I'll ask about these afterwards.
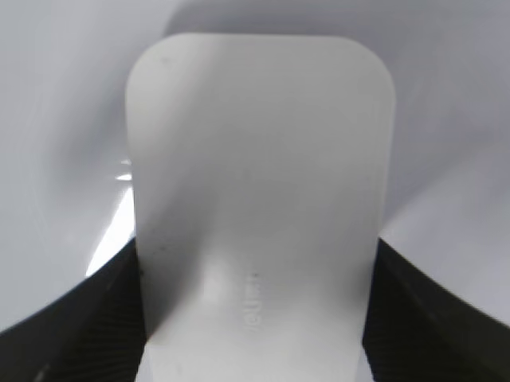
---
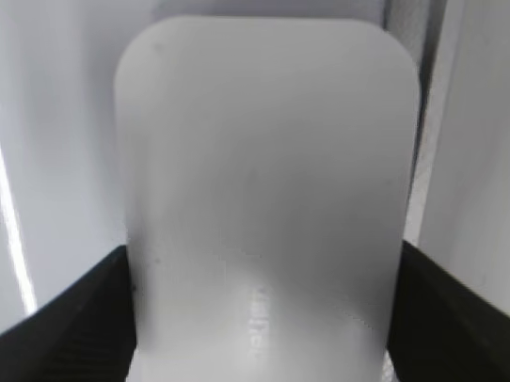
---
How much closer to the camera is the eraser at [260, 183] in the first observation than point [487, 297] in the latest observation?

5.2 cm

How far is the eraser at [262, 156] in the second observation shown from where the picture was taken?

9.3 cm

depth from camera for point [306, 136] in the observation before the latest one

9.5 cm

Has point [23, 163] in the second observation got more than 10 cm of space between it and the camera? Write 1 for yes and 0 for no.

1

